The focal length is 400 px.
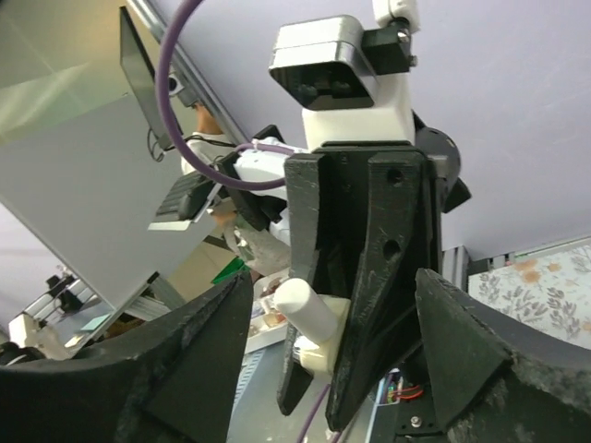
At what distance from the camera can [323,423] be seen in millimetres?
641

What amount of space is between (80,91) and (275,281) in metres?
2.729

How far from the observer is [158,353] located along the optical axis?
0.077 meters

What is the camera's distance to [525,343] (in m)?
0.072

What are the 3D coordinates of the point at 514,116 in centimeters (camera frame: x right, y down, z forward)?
(36.4, -17.4, 62.9)

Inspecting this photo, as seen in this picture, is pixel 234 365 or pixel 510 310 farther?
pixel 510 310

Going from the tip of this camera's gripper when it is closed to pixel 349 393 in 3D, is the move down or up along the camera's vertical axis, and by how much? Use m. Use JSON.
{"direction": "down", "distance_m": 0.054}

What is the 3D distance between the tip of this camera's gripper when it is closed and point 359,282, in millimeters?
37

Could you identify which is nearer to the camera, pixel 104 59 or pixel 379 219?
pixel 379 219

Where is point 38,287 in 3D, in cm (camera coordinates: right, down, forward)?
(-181.9, 47.2, 300.8)

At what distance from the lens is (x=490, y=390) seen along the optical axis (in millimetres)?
74

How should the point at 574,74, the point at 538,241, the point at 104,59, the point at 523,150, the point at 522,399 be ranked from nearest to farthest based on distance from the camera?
the point at 522,399, the point at 574,74, the point at 523,150, the point at 538,241, the point at 104,59

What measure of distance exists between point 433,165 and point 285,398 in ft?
0.416

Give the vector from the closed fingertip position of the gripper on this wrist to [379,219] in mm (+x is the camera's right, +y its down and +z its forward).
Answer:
(25, -21, 32)

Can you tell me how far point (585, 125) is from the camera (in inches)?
23.37

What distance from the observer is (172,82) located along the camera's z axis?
0.808m

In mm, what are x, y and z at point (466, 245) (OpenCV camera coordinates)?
(354, 51, 793)

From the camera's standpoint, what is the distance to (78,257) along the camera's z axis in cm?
215.3

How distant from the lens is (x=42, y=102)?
3.265 meters

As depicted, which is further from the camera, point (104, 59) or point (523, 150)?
point (104, 59)

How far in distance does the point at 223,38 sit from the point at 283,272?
2.070 feet

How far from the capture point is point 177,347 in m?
0.084

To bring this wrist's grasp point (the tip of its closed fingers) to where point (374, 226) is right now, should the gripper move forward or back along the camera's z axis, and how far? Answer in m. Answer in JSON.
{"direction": "forward", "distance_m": 0.034}

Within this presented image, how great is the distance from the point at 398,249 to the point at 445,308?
0.076 metres

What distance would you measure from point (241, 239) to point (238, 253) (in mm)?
45

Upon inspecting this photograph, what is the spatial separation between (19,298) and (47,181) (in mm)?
1343

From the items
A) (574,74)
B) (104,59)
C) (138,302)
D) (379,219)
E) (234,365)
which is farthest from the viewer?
(104,59)
